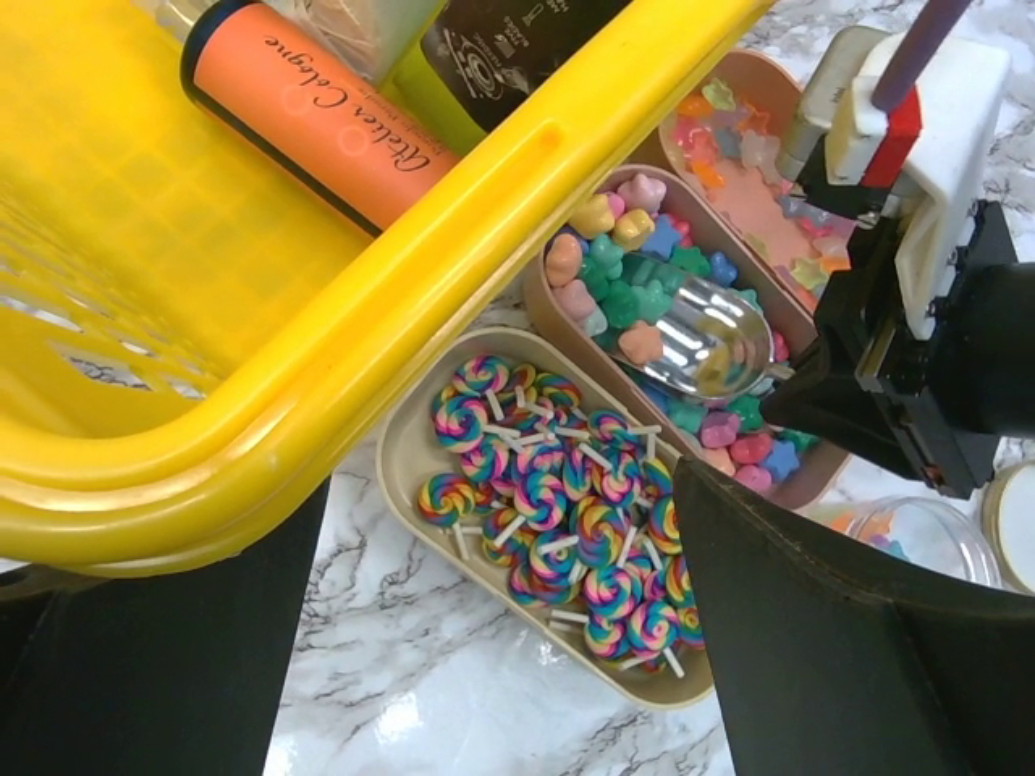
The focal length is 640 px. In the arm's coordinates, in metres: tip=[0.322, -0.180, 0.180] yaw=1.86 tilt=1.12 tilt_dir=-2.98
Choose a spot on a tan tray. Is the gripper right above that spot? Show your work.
Tan tray: at (411, 456)
Spot straight below the gripper: (427, 509)
Offset right in the image ≈ -0.007 m
Offset up in the image ≈ 0.025 m
Image right, in the arm's axes = (cos(yaw), sin(yaw)) = (cos(1.86), sin(1.86)) = (-0.285, 0.958)
Image up, in the arm's axes = (-sin(yaw), cos(yaw)) = (-0.958, -0.285)
Move = offset right × image right + offset up × image up = -0.007 × (-0.285, 0.958) + 0.025 × (-0.958, -0.285) = (-0.022, -0.014) m
Target = tip + move = (0.322, -0.180) + (-0.022, -0.014) = (0.300, -0.194) m
Distance to move = √((-0.022)² + (-0.014)²) = 0.026 m
Lined up (within 0.02 m)? 0.026 ≥ 0.02, so no
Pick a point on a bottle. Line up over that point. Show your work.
Bottle: at (253, 68)
Spot straight below the gripper: (427, 509)
Offset right in the image ≈ -0.084 m
Offset up in the image ≈ 0.175 m
Image right, in the arm's axes = (cos(yaw), sin(yaw)) = (cos(1.86), sin(1.86)) = (-0.285, 0.958)
Image up, in the arm's axes = (-sin(yaw), cos(yaw)) = (-0.958, -0.285)
Move = offset right × image right + offset up × image up = -0.084 × (-0.285, 0.958) + 0.175 × (-0.958, -0.285) = (-0.144, -0.130) m
Target = tip + move = (0.322, -0.180) + (-0.144, -0.130) = (0.178, -0.310) m
Distance to move = √((-0.144)² + (-0.130)²) = 0.194 m
Already lined up (within 0.02 m)? 0.194 ≥ 0.02, so no
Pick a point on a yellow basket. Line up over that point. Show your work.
Yellow basket: at (170, 265)
Spot straight below the gripper: (427, 509)
Offset right in the image ≈ -0.120 m
Offset up in the image ≈ 0.108 m
Image right, in the arm's axes = (cos(yaw), sin(yaw)) = (cos(1.86), sin(1.86)) = (-0.285, 0.958)
Image up, in the arm's axes = (-sin(yaw), cos(yaw)) = (-0.958, -0.285)
Move = offset right × image right + offset up × image up = -0.120 × (-0.285, 0.958) + 0.108 × (-0.958, -0.285) = (-0.069, -0.146) m
Target = tip + move = (0.322, -0.180) + (-0.069, -0.146) = (0.253, -0.326) m
Distance to move = √((-0.069)² + (-0.146)²) = 0.161 m
Already lined up (within 0.02 m)? 0.161 ≥ 0.02, so no
